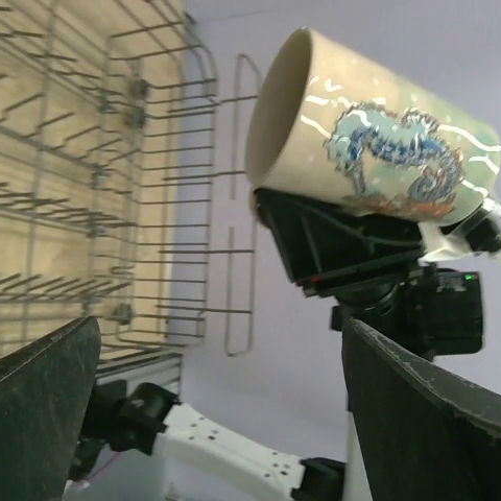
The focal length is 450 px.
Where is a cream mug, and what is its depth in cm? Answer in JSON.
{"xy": [360, 143], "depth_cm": 24.4}
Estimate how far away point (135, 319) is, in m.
0.787
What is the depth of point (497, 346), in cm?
72.9
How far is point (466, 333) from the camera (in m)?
0.368
